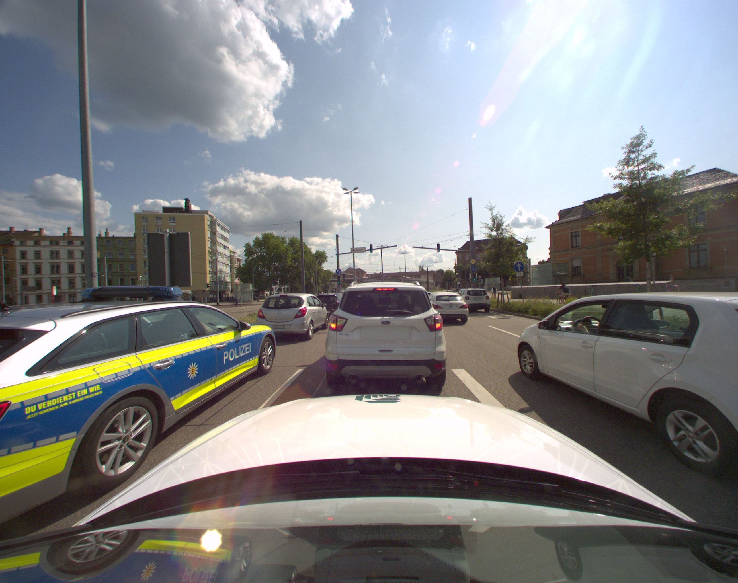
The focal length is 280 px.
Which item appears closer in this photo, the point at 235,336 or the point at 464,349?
the point at 235,336

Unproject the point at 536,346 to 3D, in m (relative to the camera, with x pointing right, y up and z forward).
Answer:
(2.61, -0.90, 4.45)

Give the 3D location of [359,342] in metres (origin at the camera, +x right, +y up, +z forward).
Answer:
(-0.20, -0.70, 3.68)

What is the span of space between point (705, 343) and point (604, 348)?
36.8 inches

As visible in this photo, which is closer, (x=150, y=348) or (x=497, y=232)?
(x=150, y=348)

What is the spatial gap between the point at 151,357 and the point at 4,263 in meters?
101

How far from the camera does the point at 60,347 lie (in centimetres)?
198

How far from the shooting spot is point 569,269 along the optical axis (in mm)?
42926

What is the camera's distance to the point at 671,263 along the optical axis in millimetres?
32615

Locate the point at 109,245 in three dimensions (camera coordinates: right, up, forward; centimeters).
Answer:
(-6403, 1056, 6685)

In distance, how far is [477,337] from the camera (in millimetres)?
8918

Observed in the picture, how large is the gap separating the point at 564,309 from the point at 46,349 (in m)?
5.51

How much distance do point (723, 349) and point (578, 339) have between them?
56.4 inches

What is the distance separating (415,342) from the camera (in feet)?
12.1

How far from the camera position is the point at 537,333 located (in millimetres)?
4490

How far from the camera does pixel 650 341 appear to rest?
2.72m

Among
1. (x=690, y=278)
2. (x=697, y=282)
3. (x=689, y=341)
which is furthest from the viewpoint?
(x=690, y=278)

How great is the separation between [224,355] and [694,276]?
46.6m

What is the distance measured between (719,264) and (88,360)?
4748 centimetres

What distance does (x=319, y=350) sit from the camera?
23.4ft

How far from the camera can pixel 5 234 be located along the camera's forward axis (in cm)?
6620

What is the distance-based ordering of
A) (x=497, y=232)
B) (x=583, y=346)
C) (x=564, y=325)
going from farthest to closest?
(x=497, y=232), (x=564, y=325), (x=583, y=346)

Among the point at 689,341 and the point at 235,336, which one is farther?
the point at 235,336
